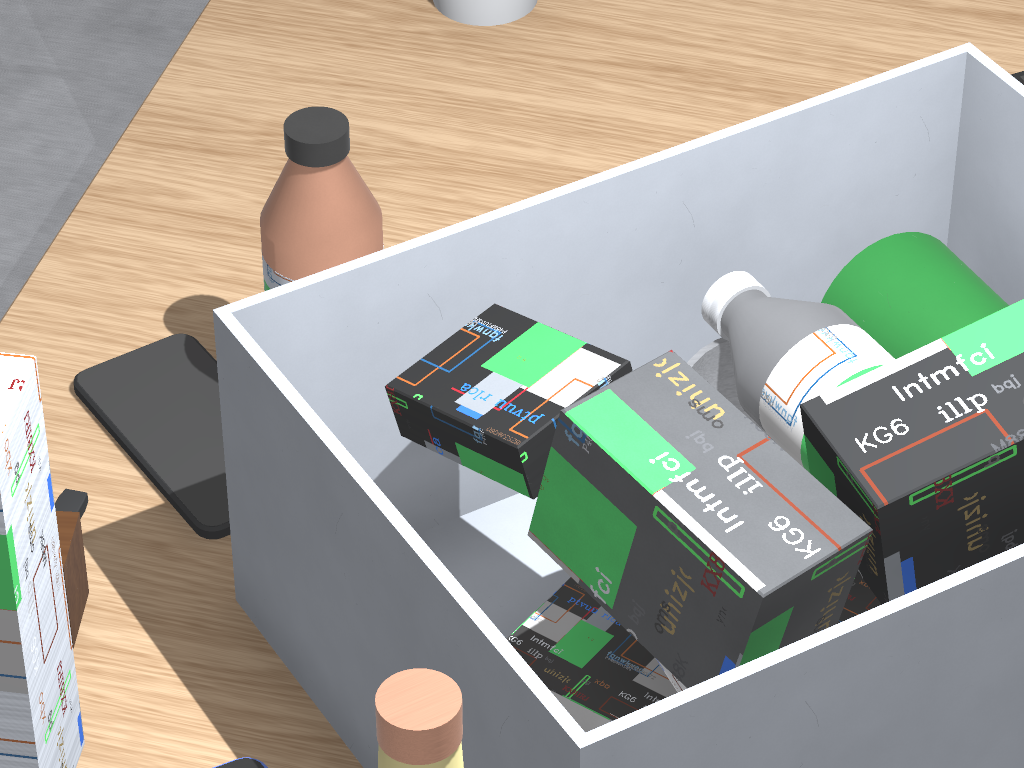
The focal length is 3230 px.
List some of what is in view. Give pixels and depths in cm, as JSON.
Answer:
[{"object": "phone", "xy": [167, 423], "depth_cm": 156.8}]

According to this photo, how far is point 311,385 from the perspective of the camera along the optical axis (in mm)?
1423

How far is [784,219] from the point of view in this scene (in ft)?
5.002

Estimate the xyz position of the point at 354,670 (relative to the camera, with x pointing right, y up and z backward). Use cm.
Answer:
(-6.7, -12.2, -136.9)

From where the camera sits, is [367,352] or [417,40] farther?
[417,40]

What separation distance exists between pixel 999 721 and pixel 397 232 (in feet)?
1.686

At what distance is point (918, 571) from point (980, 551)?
2.9 centimetres

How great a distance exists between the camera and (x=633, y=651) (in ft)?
4.616

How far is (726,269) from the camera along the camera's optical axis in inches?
59.96

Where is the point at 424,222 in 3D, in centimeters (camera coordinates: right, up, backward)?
(-4.6, 8.5, -170.6)

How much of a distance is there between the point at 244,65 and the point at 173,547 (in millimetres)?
402

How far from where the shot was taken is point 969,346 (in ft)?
4.255

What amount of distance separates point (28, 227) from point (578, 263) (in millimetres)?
1340

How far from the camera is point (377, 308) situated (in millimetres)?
1418

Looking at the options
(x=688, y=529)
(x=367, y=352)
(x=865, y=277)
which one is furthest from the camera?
(x=865, y=277)

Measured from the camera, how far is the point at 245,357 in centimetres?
135.9

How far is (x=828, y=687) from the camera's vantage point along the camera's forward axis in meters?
1.236

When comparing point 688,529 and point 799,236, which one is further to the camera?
point 799,236
